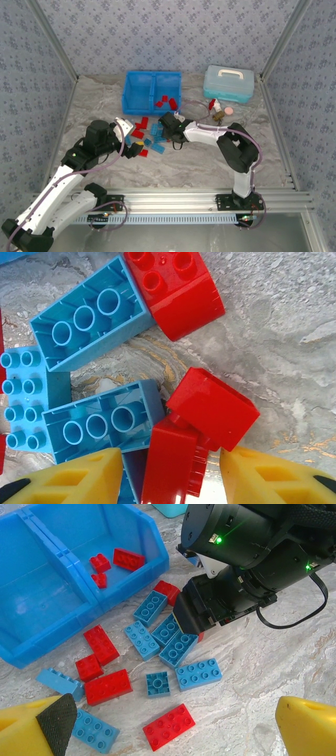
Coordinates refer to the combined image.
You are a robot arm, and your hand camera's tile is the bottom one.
Is the gap between the fingertips and the containers at (39, 591) smaller than 0.73 m? Answer: Yes.
